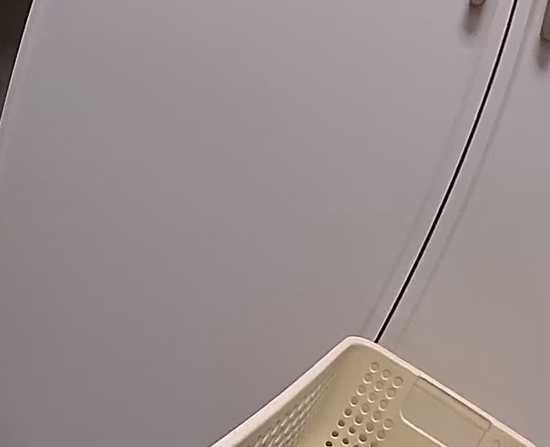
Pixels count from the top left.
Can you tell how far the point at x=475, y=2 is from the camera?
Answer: 367 millimetres
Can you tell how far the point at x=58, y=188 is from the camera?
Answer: 495 millimetres
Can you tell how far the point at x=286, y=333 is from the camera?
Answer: 449 millimetres
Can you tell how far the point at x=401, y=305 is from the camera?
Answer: 421 millimetres
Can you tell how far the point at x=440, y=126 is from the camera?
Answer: 398 millimetres
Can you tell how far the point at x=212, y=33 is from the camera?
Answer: 435 millimetres
